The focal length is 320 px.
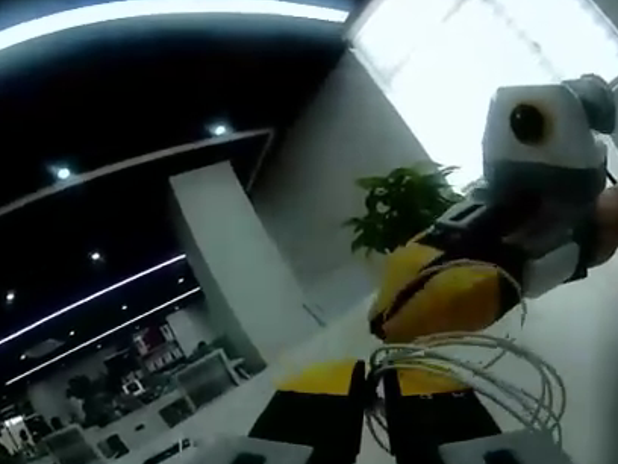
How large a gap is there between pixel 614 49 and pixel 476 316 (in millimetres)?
2134

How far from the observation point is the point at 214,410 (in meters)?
0.836

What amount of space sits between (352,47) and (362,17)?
0.292m

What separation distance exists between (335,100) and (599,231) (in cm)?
283.7

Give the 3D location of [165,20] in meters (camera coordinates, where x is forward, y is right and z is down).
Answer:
(1.650, -1.037, -1.356)

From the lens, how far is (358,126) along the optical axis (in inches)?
103.85

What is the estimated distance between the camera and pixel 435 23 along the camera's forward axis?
69.50 inches

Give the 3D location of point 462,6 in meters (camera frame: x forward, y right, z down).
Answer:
(1.566, 0.959, -1.509)

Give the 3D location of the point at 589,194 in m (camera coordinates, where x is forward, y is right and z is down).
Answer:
(0.122, 0.149, -0.018)

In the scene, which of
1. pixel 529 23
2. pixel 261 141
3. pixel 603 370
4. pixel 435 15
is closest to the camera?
pixel 603 370

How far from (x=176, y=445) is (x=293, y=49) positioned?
9.254 feet

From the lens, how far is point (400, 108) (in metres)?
2.255

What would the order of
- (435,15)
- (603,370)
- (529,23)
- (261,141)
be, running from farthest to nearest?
(261,141), (435,15), (529,23), (603,370)

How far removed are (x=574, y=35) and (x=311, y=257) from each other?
340.8 centimetres

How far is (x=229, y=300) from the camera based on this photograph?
2.767 metres

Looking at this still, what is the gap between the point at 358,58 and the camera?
235.0 cm

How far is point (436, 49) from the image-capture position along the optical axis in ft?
6.061

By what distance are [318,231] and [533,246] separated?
3432 mm

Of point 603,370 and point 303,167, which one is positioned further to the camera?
point 303,167

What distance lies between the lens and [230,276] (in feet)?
9.371

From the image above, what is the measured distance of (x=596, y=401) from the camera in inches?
4.54

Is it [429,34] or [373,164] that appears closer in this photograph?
[429,34]

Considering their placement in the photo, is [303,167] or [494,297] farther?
[303,167]
